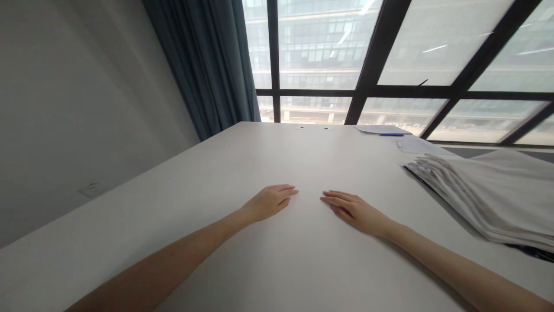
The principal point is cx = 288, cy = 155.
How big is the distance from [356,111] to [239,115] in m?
1.148

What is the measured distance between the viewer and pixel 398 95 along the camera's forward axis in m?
1.238

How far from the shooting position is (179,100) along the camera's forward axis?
1187 millimetres

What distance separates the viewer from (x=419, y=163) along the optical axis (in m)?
0.449

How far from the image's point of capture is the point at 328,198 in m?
0.336

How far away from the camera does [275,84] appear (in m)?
1.251

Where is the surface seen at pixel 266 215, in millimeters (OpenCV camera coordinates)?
(-46, 170, 288)

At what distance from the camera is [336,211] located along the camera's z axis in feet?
1.041

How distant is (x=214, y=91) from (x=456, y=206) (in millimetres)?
1634

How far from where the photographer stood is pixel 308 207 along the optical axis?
13.08 inches

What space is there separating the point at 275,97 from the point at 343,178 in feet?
4.258

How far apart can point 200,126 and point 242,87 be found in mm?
656

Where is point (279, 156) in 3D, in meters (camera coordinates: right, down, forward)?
(-0.039, 0.001, 0.597)

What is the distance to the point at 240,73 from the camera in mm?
1108

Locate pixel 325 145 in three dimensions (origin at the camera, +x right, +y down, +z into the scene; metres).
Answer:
(0.190, -0.069, 0.685)

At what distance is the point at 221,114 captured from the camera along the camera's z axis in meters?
1.308
